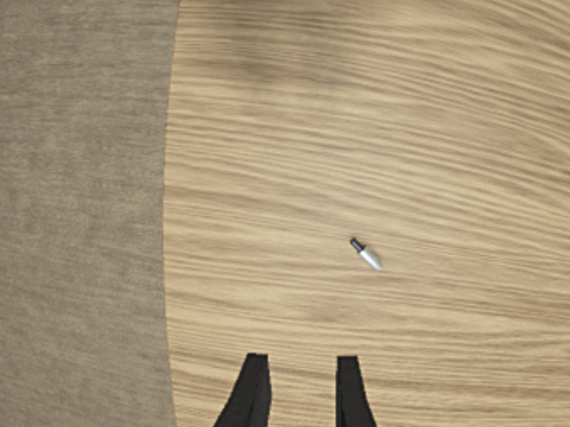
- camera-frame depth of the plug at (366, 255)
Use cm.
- 31.3 centimetres.
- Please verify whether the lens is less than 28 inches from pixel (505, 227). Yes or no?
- Yes.
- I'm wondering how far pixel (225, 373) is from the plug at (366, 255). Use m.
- 0.188 metres.
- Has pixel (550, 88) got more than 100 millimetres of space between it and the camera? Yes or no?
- Yes.
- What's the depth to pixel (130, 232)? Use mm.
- 1140 millimetres.
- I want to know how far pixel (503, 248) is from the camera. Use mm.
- 308 millimetres.
